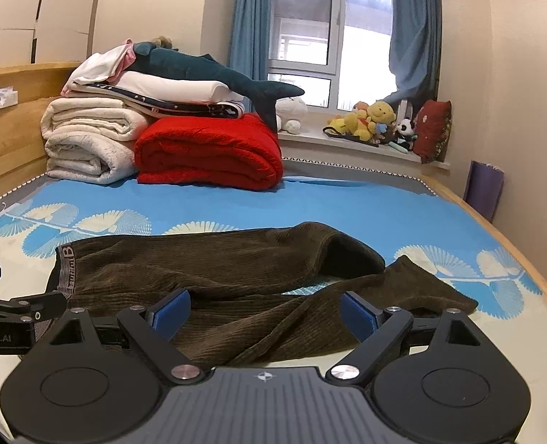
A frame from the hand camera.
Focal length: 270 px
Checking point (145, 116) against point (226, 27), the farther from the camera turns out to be point (226, 27).
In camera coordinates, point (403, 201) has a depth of 41.1 inches.
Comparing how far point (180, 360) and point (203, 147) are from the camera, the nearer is point (180, 360).
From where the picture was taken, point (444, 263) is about 25.3 inches away.
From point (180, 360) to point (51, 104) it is 57.9 inches.
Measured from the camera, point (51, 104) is 34.9 inches away.
